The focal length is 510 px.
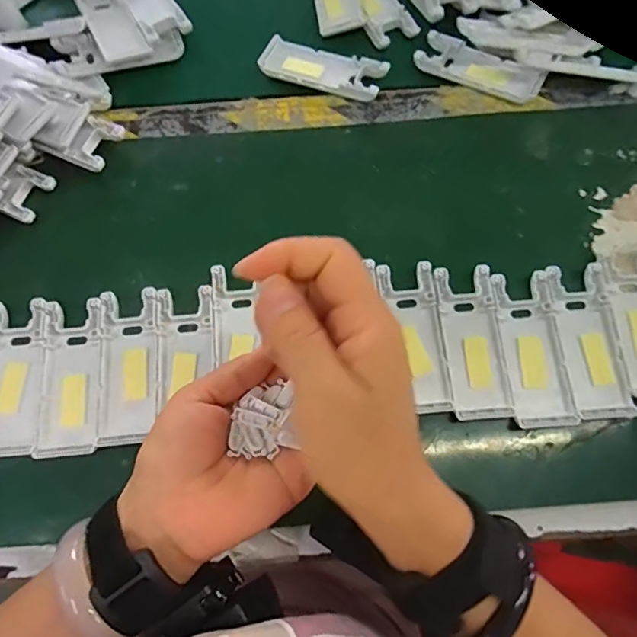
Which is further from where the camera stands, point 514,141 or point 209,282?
point 514,141

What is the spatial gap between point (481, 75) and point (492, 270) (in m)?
0.187

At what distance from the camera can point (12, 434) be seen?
333mm

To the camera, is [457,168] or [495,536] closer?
[495,536]

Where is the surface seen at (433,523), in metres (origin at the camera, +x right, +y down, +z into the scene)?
(0.048, 0.085, 0.210)

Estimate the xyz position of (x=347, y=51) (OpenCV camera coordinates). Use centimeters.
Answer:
(2.5, -23.5, 44.5)

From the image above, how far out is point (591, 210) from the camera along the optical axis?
38.3 cm

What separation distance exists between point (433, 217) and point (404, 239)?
0.029 metres

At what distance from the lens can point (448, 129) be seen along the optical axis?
0.410 m

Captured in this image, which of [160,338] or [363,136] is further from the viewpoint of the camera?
[363,136]

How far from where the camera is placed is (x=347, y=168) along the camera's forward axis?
0.399 m

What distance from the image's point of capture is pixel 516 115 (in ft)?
1.343

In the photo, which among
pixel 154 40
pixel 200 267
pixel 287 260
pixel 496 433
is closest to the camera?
pixel 287 260

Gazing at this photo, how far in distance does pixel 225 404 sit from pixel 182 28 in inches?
13.53

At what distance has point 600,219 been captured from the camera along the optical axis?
1.247 feet

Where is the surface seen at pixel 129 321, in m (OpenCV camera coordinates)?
(-0.133, 0.002, 0.356)

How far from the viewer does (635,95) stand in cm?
41.9

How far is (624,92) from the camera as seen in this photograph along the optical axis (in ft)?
1.383

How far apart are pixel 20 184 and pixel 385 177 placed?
0.280 m

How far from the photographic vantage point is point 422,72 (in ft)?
1.409

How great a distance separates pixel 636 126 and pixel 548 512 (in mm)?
312

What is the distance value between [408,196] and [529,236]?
0.312 feet

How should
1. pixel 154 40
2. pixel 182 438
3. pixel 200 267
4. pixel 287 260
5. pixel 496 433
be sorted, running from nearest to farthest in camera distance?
pixel 287 260 → pixel 182 438 → pixel 496 433 → pixel 200 267 → pixel 154 40
